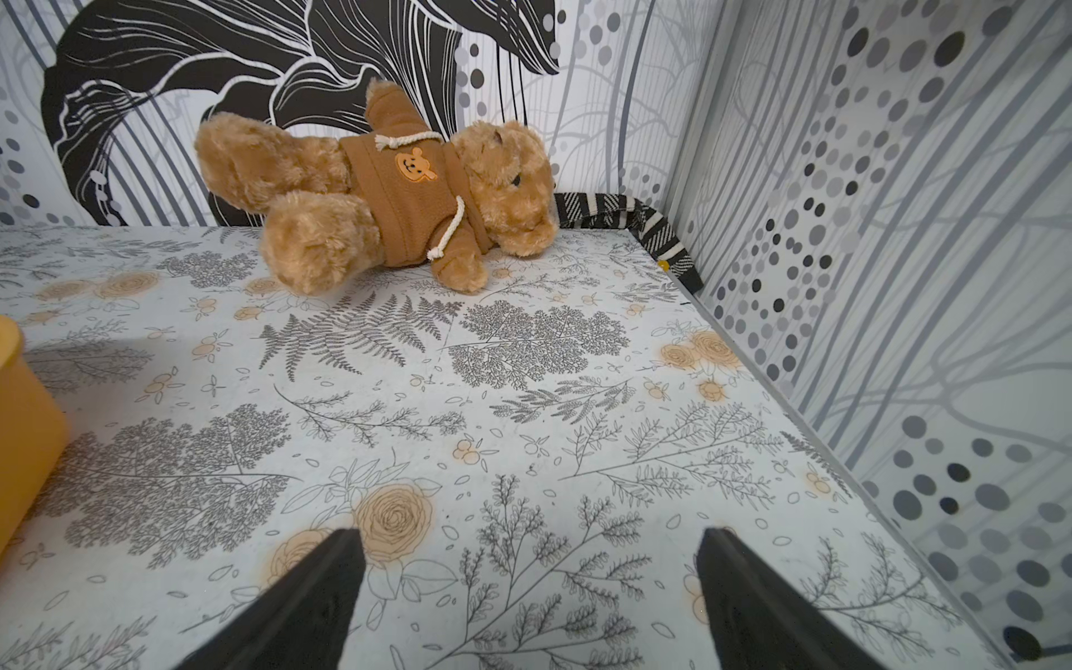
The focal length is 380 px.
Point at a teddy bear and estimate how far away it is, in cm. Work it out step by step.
Pixel: (396, 196)
Edge pixels: (209, 188), (552, 185)
Size in pixels = sqrt((552 - 209)^2 + (188 - 185)^2) = 343 px
Physical size ≈ 28.9 cm
Distance = focal length * physical size / size in pixels = 380 * 28.9 / 343 = 32.0 cm
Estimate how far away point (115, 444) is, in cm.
21.2
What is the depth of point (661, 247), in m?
0.486
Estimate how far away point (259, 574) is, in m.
0.171
